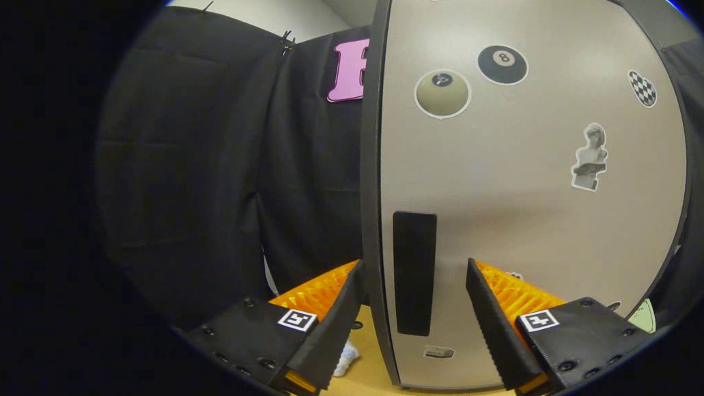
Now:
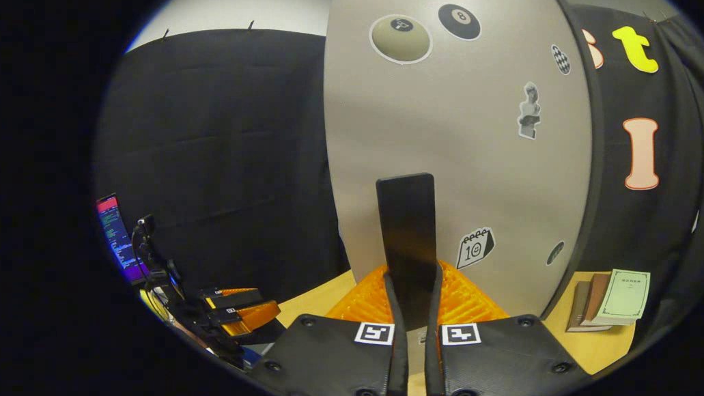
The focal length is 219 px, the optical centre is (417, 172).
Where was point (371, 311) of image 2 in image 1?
moved
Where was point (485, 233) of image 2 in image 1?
hidden
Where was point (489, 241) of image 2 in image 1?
hidden
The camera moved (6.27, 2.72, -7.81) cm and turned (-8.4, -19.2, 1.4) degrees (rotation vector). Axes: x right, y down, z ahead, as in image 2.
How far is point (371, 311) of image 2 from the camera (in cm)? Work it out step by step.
Same point in image 1: it moved, so can't triangulate
Depth ≈ 7.7 cm
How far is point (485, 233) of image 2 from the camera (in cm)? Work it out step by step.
Same point in image 1: hidden, so can't triangulate
Depth ≈ 15.4 cm
